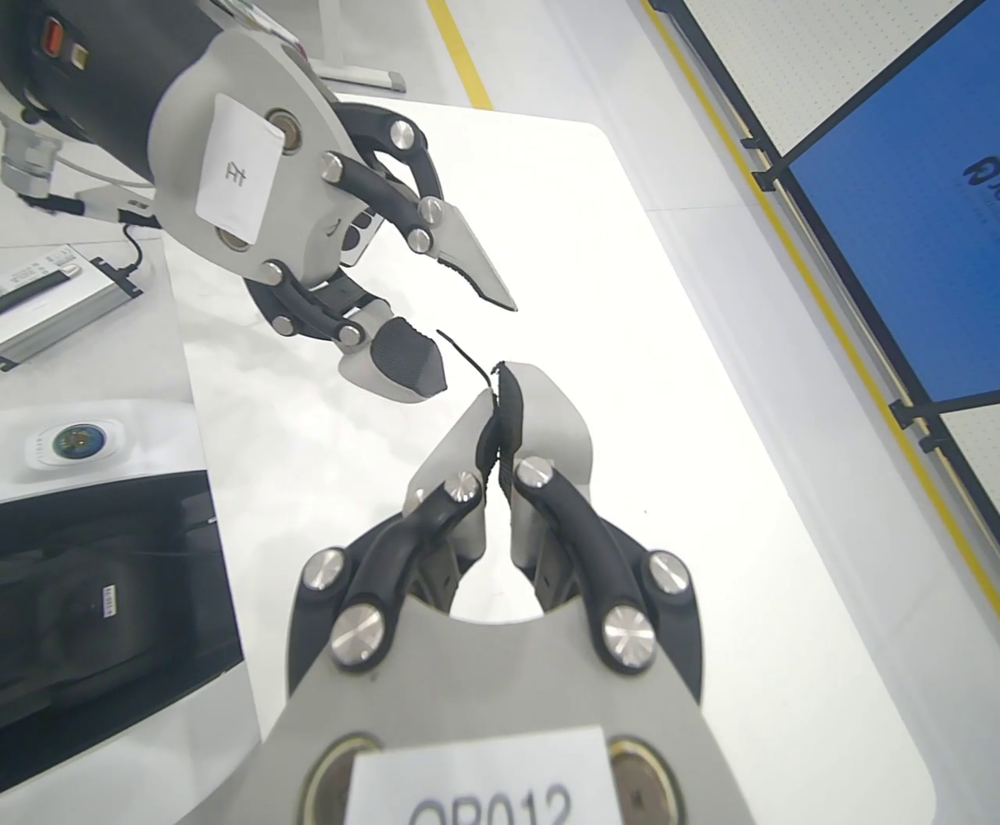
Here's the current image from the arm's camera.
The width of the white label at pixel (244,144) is 2.2 centimetres.
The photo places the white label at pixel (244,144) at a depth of 10.9 centimetres.
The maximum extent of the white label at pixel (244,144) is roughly 3.8 centimetres.
